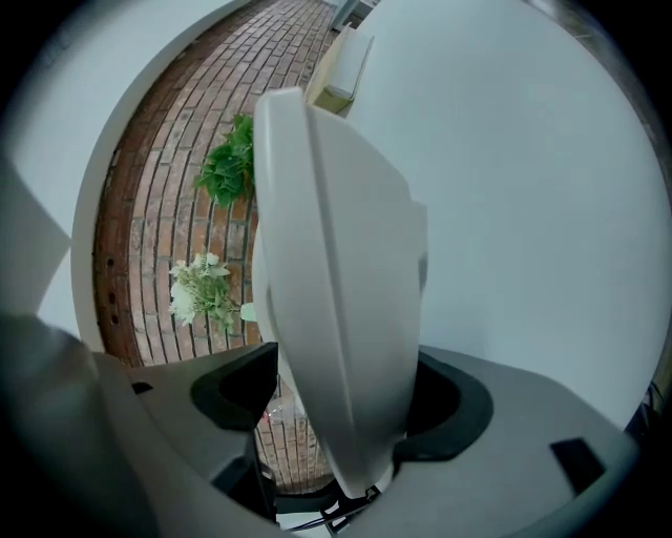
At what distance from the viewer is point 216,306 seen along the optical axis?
0.30 m

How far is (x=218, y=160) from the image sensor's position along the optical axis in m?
0.29

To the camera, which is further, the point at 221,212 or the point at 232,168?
the point at 221,212

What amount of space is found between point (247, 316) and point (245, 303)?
0.12 meters

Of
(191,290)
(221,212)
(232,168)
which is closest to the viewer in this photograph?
(191,290)

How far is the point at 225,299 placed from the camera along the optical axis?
0.32 meters

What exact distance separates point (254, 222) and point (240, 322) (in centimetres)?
32.7

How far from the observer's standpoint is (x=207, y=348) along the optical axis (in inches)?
16.22

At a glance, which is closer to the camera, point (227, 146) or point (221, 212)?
point (227, 146)

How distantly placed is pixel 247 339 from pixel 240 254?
0.939 feet

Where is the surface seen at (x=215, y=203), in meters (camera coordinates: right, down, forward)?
(-0.363, -0.194, 0.403)

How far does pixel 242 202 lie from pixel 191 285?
30.1 cm

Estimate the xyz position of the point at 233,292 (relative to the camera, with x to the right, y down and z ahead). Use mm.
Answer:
(-316, 83, 450)

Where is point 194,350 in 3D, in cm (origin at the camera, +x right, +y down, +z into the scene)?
(-46.5, 28.1, 39.1)

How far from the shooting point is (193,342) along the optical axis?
1.284ft

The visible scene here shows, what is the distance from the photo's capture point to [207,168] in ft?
0.96

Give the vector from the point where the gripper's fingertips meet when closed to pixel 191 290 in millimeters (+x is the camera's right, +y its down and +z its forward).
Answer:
(-274, -5, 143)

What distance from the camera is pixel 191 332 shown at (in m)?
0.39

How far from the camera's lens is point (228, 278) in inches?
17.36

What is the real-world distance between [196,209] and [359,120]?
1.654 ft

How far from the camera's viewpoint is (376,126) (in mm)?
132

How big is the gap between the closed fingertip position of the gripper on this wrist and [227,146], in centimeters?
45.9

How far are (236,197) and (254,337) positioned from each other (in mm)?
447

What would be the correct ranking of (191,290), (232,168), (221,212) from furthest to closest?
(221,212) > (232,168) > (191,290)
